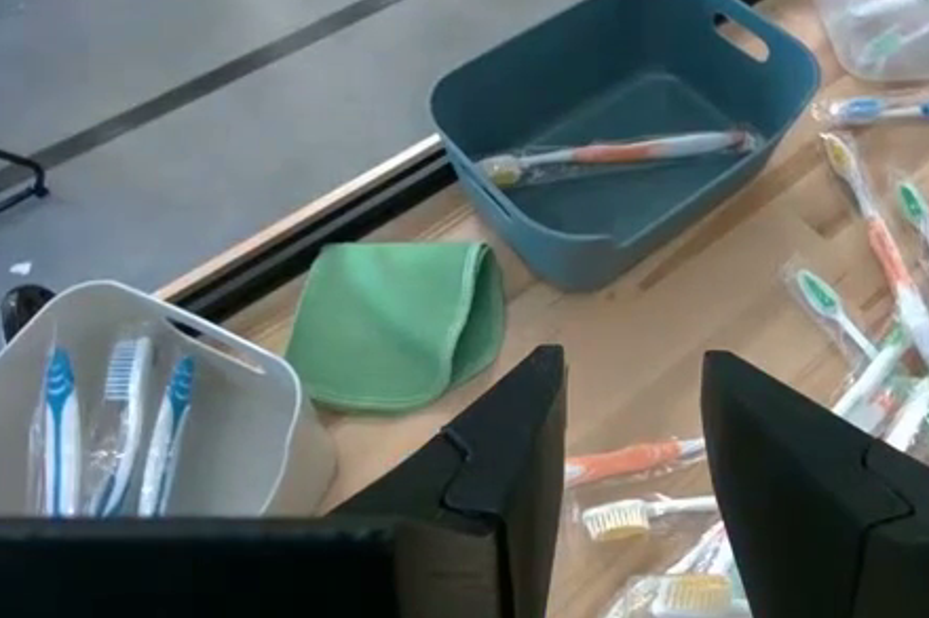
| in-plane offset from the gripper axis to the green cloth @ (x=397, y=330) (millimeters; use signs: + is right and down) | [-103, 102] |
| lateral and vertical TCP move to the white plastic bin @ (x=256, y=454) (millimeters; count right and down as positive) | [-166, 148] |
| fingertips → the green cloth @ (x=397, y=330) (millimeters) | 280 |
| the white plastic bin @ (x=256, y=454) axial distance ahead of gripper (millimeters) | 191 |
